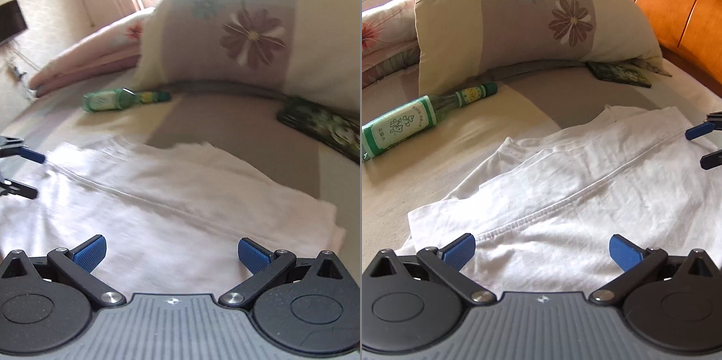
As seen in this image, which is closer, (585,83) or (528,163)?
(528,163)

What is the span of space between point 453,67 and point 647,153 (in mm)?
324

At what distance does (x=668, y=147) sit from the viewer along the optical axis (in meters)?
0.273

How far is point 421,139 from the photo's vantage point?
25.1 centimetres

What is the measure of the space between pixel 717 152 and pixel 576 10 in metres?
0.359

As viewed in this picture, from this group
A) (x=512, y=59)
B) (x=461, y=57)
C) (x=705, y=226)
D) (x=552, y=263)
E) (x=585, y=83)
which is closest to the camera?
(x=552, y=263)

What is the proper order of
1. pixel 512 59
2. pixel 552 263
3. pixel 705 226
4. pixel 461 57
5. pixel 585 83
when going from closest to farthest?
pixel 552 263 < pixel 705 226 < pixel 461 57 < pixel 512 59 < pixel 585 83

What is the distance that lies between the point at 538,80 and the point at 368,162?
1.050 feet

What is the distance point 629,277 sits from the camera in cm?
6.8

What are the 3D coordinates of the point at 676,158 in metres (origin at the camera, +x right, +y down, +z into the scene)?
(0.200, -0.034, 0.260)

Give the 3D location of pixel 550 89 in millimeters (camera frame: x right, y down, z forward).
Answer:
(15, -158, 338)

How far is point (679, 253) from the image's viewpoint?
18.3 centimetres

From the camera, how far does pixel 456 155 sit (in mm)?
238

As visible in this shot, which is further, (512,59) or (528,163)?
(512,59)

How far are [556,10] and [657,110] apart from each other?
27.2 cm

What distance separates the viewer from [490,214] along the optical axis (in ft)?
0.639

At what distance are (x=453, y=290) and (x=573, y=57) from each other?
45.4 centimetres

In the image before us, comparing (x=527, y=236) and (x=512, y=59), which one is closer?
(x=527, y=236)

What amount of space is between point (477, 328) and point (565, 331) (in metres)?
0.024

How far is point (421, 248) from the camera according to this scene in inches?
6.32

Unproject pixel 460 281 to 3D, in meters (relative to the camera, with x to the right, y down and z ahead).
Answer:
(-0.031, 0.038, 0.067)

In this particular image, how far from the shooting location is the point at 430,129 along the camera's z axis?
10.34 inches

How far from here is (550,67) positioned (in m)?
0.383
